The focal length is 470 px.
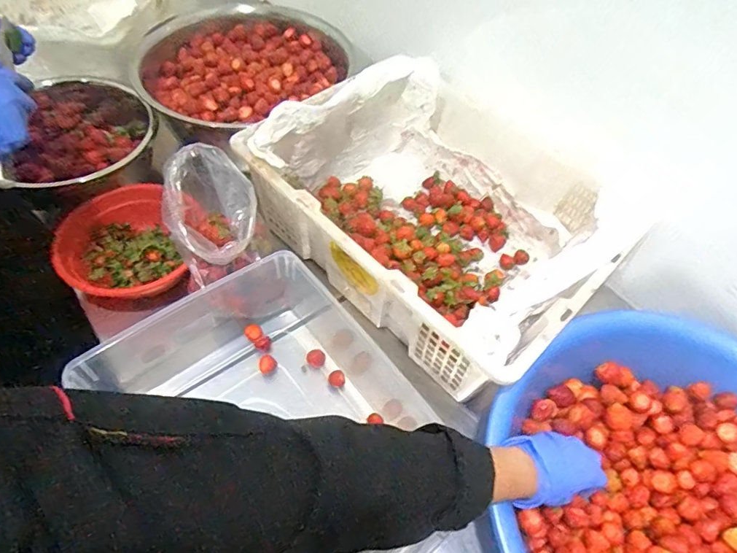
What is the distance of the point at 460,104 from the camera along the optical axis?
766 millimetres

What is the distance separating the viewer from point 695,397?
0.586 meters

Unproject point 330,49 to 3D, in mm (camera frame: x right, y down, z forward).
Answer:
(-70, -420, 882)

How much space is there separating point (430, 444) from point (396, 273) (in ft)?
0.672

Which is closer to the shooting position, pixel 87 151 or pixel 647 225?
pixel 647 225

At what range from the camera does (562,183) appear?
0.706 metres

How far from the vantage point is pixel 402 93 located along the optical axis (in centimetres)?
80.7

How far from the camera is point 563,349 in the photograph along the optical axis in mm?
584

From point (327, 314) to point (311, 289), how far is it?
0.139 ft

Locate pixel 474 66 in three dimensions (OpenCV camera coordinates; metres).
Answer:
(0.169, -0.334, 0.754)

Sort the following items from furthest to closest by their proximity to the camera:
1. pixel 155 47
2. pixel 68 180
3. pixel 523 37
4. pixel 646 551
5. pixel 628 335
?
1. pixel 155 47
2. pixel 523 37
3. pixel 68 180
4. pixel 628 335
5. pixel 646 551

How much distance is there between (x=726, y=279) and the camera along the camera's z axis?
2.296 ft

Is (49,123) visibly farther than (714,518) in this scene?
Yes

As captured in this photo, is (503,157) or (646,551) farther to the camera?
(503,157)

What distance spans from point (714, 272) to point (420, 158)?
0.488 m

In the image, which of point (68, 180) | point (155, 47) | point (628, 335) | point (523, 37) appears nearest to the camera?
point (628, 335)

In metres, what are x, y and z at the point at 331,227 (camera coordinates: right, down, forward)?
(-0.045, -0.058, 0.573)

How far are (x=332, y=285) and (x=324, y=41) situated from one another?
484 mm

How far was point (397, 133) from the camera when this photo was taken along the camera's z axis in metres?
0.844

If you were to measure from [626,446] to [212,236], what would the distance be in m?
0.569

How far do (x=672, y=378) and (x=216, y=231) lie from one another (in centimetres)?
60.0

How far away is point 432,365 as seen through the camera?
61.3 centimetres

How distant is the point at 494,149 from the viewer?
75.2cm
